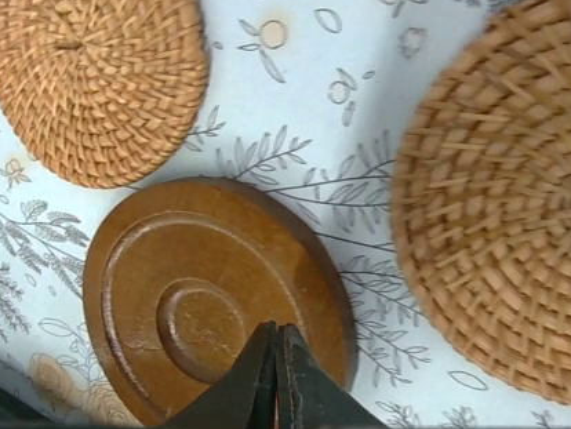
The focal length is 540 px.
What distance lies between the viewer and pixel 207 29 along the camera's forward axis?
172 millimetres

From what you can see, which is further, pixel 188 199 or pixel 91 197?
pixel 91 197

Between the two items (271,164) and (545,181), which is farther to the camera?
(271,164)

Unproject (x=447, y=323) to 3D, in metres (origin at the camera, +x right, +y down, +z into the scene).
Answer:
(0.046, 0.031, 0.153)

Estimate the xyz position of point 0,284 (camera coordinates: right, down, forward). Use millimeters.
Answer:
(-133, 33, 247)

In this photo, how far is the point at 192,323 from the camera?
7.64 inches

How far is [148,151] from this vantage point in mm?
185

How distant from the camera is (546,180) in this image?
134mm

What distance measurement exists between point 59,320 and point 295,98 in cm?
14.9

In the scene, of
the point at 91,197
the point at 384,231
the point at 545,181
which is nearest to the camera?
the point at 545,181

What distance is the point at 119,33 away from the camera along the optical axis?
0.181 m

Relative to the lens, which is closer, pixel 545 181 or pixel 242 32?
pixel 545 181

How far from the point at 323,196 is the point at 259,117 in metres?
0.031

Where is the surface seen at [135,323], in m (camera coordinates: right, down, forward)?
(-0.057, 0.041, 0.202)

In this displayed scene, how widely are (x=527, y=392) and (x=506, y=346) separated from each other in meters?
0.018

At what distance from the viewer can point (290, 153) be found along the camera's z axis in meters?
0.169

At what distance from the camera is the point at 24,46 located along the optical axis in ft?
0.653

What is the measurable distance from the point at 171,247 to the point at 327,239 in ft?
0.180

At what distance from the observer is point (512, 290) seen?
0.144 m

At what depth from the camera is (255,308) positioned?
0.581 ft

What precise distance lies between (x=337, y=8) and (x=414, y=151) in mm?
45

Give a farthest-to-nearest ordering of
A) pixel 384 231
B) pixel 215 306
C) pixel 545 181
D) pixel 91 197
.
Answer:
pixel 91 197
pixel 215 306
pixel 384 231
pixel 545 181

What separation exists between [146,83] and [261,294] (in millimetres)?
78
